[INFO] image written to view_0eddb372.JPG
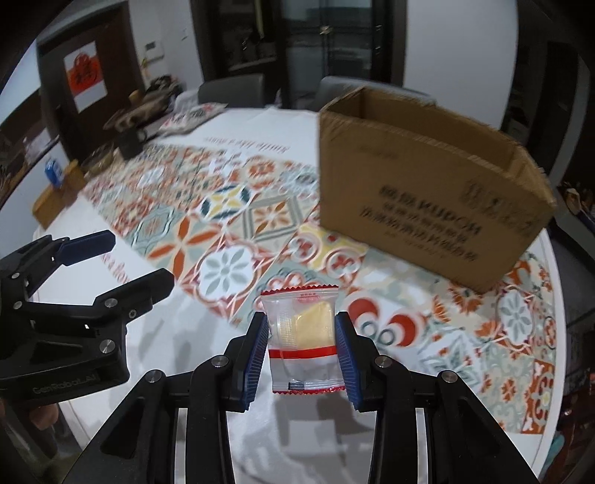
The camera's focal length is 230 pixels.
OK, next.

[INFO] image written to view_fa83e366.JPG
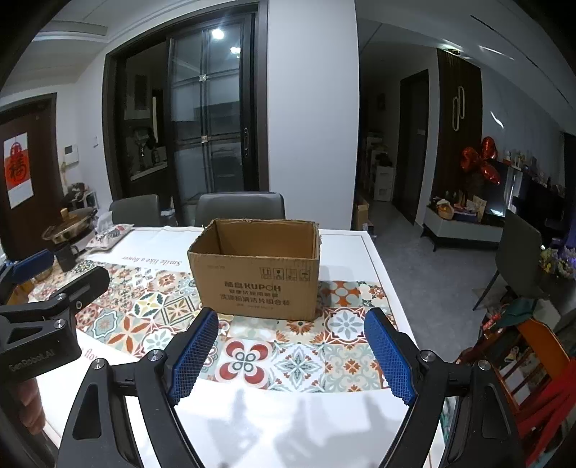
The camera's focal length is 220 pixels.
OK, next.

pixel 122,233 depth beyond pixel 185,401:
19.3 inches
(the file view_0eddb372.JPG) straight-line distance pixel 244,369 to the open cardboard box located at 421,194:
7.3 inches
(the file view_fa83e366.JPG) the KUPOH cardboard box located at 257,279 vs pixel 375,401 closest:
pixel 375,401
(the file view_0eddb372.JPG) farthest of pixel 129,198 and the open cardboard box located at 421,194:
pixel 129,198
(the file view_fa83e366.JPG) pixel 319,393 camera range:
11.3 inches
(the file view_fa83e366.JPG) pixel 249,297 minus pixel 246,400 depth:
4.8 inches
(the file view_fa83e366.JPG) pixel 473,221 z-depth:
71.4 inches
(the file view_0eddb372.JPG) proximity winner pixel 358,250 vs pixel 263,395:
pixel 263,395
